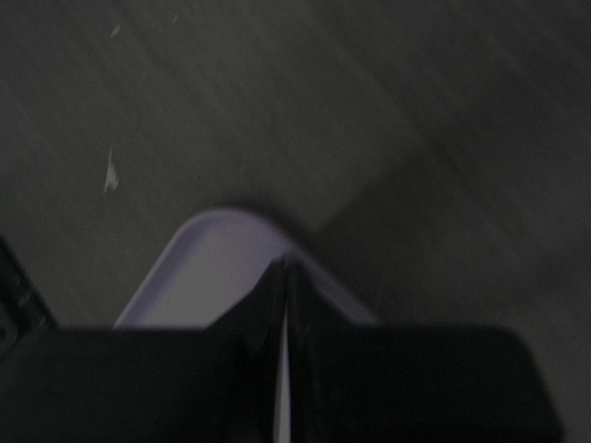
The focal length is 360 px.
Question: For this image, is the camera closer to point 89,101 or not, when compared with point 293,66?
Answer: nope

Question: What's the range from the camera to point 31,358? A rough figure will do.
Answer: approx. 3 centimeters

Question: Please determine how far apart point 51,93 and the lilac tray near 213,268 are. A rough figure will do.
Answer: approx. 13 centimeters

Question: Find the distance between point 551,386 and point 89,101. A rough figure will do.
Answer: approx. 23 centimeters

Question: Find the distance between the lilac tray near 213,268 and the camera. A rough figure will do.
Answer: approx. 17 centimeters

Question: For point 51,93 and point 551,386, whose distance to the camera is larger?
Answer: point 51,93

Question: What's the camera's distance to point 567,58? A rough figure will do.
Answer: approx. 11 centimeters

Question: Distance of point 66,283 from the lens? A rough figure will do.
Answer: approx. 21 centimeters

